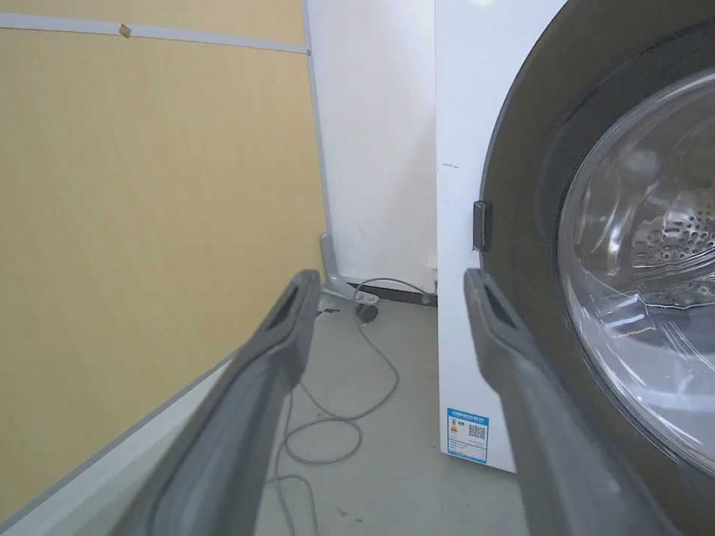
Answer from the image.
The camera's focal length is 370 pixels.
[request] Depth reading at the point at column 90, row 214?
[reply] The photo places the point at column 90, row 214 at a depth of 0.644 m.
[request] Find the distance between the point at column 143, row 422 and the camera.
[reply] The distance between the lens and the point at column 143, row 422 is 0.789 m.
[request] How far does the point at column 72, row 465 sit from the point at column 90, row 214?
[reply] The segment joining the point at column 90, row 214 and the point at column 72, row 465 has a length of 0.447 m.
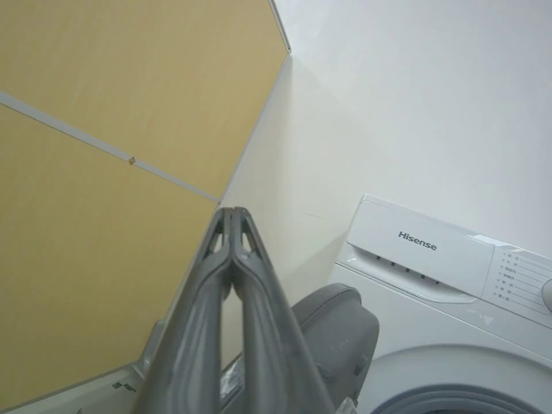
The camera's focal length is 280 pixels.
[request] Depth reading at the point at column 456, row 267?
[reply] The photo places the point at column 456, row 267 at a depth of 0.465 m.
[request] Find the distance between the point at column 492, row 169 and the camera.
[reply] The distance between the lens and the point at column 492, row 169 is 0.998 m.
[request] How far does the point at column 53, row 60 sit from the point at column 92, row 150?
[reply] The segment joining the point at column 92, row 150 and the point at column 53, row 60 has a length of 0.194 m.
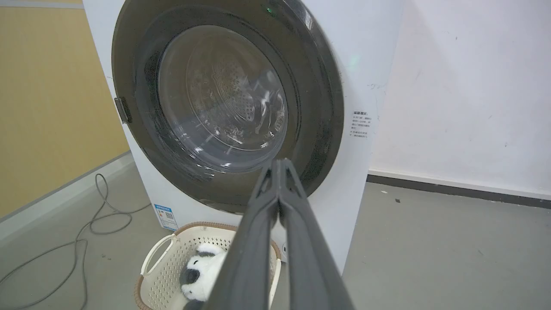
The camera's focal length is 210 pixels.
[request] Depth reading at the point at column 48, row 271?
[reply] The photo places the point at column 48, row 271 at a depth of 0.624 m.
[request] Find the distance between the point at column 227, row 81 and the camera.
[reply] The distance between the lens and the point at column 227, row 81 is 0.451 m.
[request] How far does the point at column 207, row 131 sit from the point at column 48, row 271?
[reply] The segment joining the point at column 48, row 271 and the point at column 207, row 131 has a length of 0.704 m.
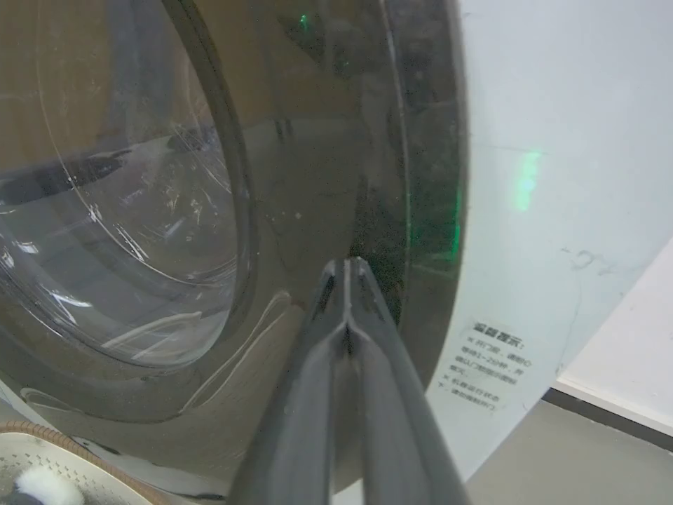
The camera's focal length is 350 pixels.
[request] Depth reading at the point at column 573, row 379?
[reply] The photo places the point at column 573, row 379 at a depth of 0.721 m.
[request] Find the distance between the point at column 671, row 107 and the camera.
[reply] The distance between the lens and the point at column 671, row 107 is 0.095 m.
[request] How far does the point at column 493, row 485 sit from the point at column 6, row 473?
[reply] The segment joining the point at column 6, row 473 and the point at column 493, row 485 has a length of 0.719 m.
